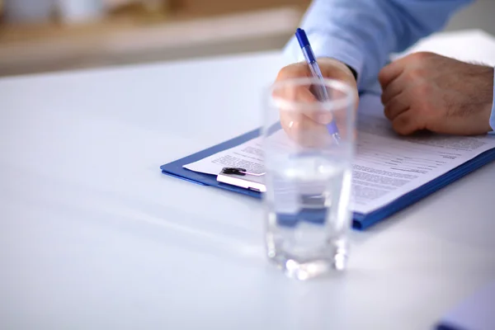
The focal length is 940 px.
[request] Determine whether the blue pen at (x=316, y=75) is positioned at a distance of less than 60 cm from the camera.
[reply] No.
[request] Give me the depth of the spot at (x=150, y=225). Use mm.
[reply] Looks like 890 mm.
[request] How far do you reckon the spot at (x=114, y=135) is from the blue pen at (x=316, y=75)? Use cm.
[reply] I get 25.8 cm.
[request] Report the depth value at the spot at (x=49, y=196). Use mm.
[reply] The camera is 951 mm from the spot at (x=49, y=196).
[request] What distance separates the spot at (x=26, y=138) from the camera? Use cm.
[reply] I'd estimate 110.4 cm.
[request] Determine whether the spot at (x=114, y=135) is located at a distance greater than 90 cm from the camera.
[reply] Yes.
